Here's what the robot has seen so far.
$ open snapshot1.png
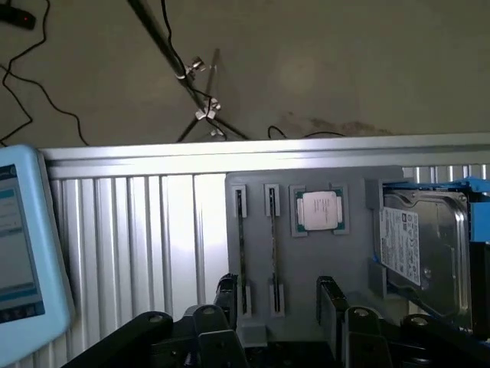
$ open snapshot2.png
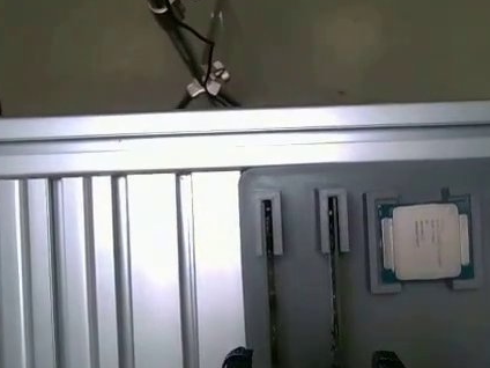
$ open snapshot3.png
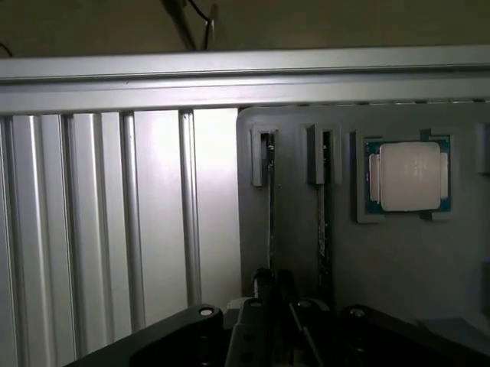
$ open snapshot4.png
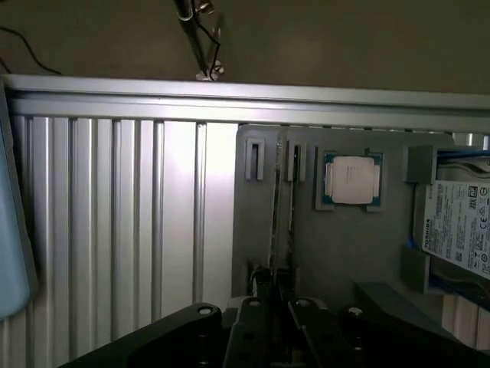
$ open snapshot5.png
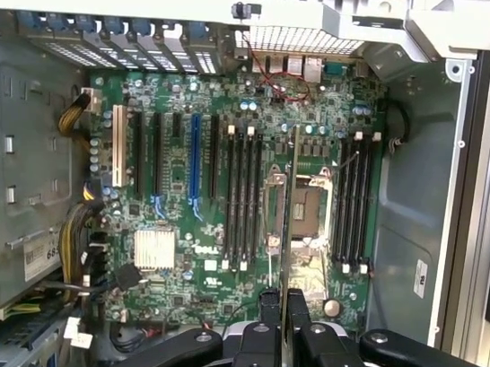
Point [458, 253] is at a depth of 24.7 centimeters.
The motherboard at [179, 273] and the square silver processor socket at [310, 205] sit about 16.7 centimeters from each other.
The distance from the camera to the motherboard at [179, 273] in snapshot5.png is 40.3 centimeters.
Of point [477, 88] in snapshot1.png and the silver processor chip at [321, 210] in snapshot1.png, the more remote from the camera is point [477, 88] in snapshot1.png.
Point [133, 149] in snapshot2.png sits 27.6 centimeters from the camera.
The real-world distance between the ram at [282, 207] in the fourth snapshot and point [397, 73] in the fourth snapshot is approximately 109.3 centimeters.
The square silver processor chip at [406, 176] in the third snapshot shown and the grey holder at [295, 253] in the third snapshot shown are 8.2 centimeters apart.
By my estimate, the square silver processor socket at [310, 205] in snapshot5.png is 39.4 centimeters from the camera.
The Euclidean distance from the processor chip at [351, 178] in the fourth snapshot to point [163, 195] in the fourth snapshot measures 17.1 centimeters.
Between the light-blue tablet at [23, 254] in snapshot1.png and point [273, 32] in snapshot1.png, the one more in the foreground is the light-blue tablet at [23, 254] in snapshot1.png.
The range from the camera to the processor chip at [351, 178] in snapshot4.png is 26.4 centimeters.
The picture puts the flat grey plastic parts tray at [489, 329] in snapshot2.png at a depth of 25.4 centimeters.
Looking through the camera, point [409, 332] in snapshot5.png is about 29.6 centimeters away.
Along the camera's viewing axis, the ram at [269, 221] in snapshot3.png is 18.7 centimeters out.
